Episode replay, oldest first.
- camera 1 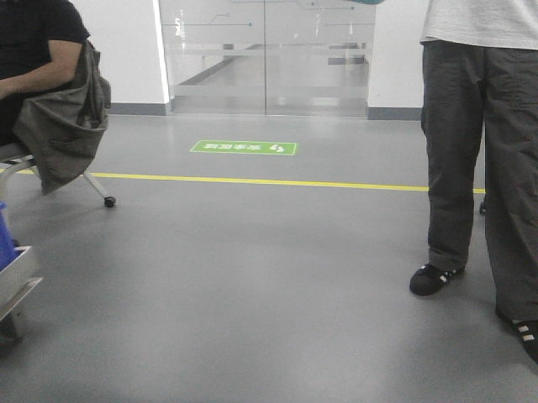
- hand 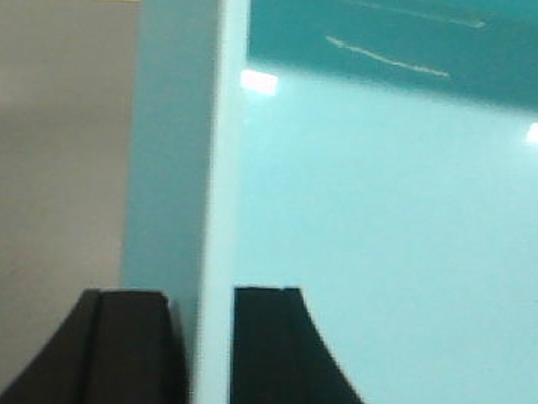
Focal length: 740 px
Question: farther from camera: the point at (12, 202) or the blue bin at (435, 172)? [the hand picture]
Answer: point at (12, 202)

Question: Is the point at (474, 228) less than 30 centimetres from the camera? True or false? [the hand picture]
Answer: true

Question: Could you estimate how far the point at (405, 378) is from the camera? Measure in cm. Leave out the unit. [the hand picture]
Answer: 22.9

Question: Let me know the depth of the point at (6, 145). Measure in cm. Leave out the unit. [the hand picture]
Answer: 151.2

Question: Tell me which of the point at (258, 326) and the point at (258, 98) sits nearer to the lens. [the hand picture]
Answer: point at (258, 326)

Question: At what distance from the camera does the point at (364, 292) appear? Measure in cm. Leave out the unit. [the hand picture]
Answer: 23.4

